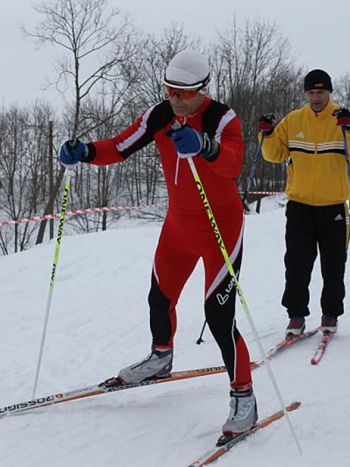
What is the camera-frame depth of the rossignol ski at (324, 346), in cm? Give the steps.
Edges: (329, 331), (312, 365)
Real span across the line of sight ≈ 31.0 cm
Apparent span = √((329 − 312)² + (365 − 331)²) = 38 px
Focal length ≈ 560 px
Depth = focal length × real span / apparent span = 560 × 31.0 / 38 = 456.8 cm
